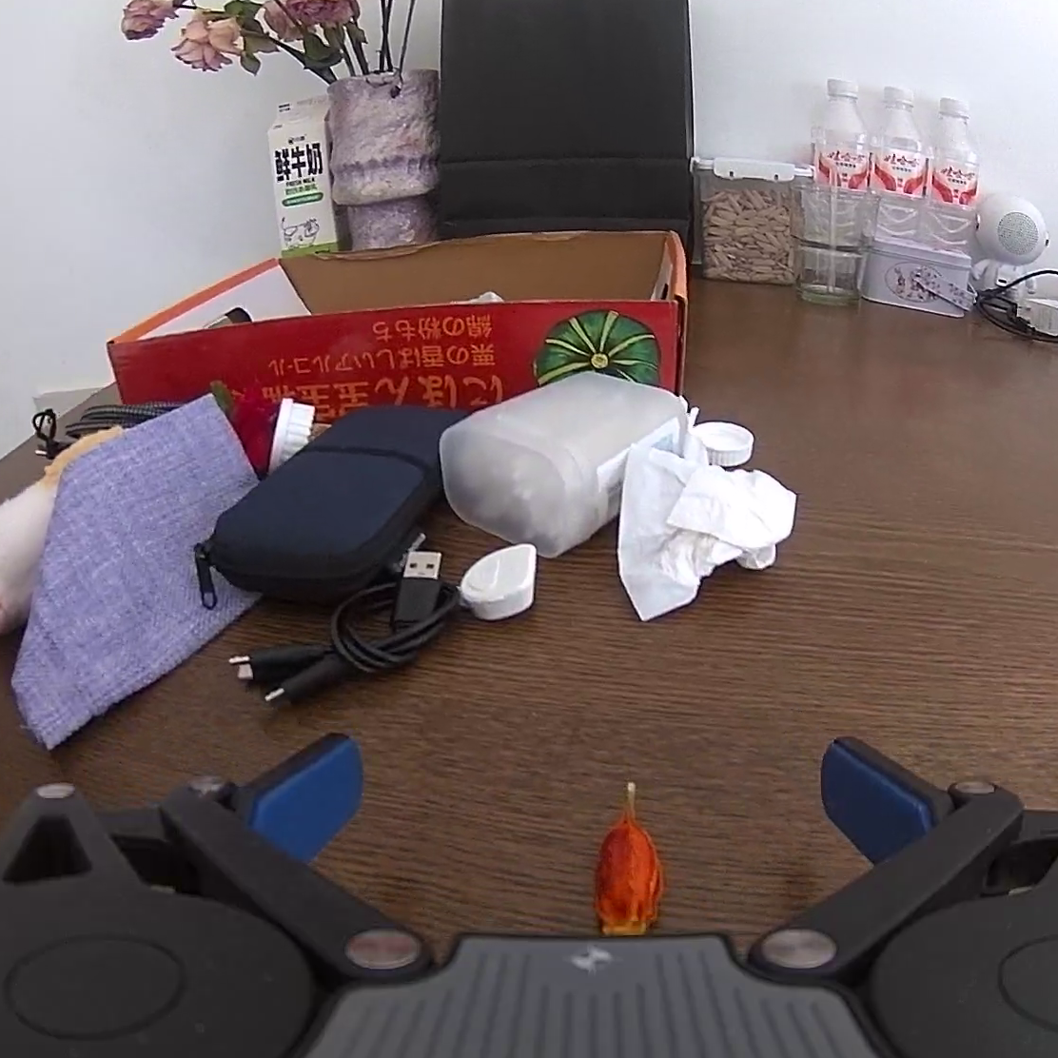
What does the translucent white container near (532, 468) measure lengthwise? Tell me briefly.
Best guess, 0.100 m.
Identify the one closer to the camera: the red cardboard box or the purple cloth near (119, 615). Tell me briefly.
Going with the purple cloth.
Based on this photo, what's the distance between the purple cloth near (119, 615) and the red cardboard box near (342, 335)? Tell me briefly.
My estimate is 0.178 m.
